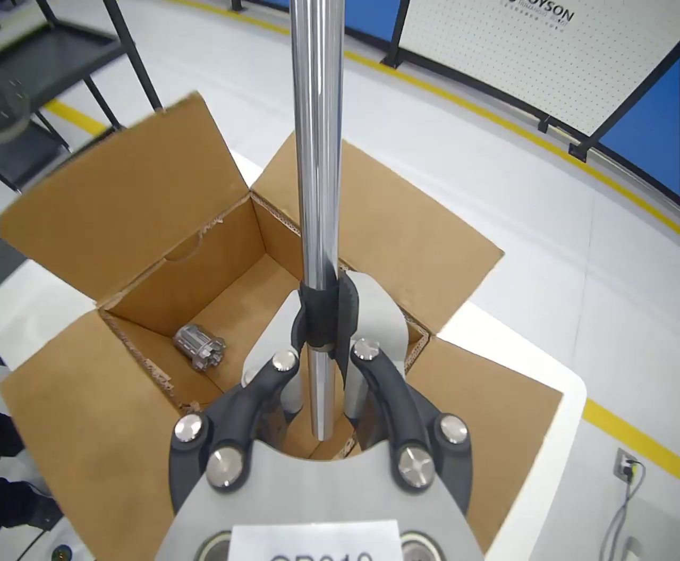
How much distance separates the camera from the point at (79, 31), in inches? Round it.
=> 20 in
Quick one: the point at (392, 111) nearer the lens than the point at (526, 341)? Return a boolean.
=> false
How far does the point at (129, 290) lie from the point of view of this shot, in inches? Round it.
=> 11 in
